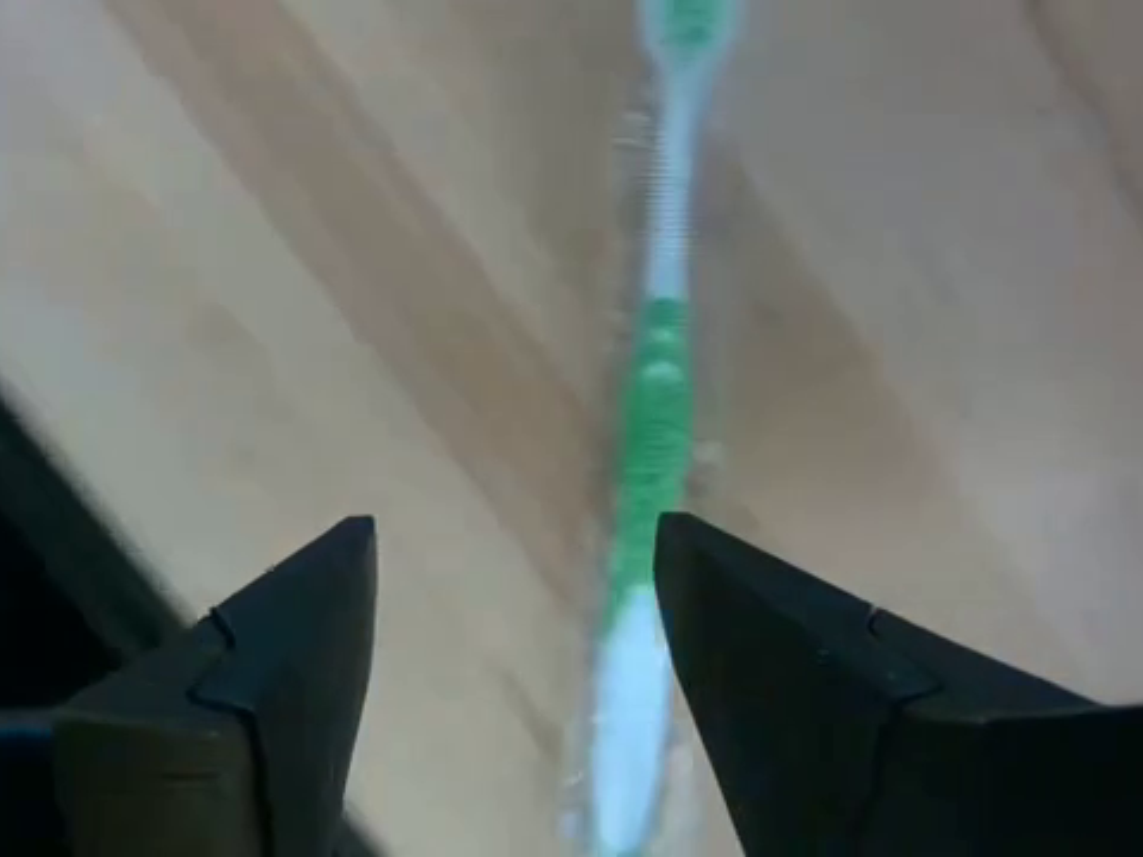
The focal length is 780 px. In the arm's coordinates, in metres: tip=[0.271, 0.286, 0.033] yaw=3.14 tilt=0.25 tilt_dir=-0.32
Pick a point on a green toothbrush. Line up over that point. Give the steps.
Green toothbrush: at (651, 453)
Where the gripper would land: (566, 469)
Error right in the picture ~ 0.015 m
Error up in the picture ~ 0.004 m
Picture right, in the arm's axes = (cos(yaw), sin(yaw)) = (cos(3.14), sin(3.14)) = (-1.000, 0.002)
Picture up, in the arm's axes = (-sin(yaw), cos(yaw)) = (-0.002, -1.000)
Move = error right * picture right + error up * picture up = 0.015 * (-1.000, 0.002) + 0.004 * (-0.002, -1.000) = (-0.015, -0.004) m
New position = tip + move = (0.271, 0.286) + (-0.015, -0.004) = (0.256, 0.282) m
Distance to move = sqrt((-0.015)**2 + (-0.004)**2) = 0.016 m
Already lined up (within 0.02 m)? 0.016 < 0.02, so yes
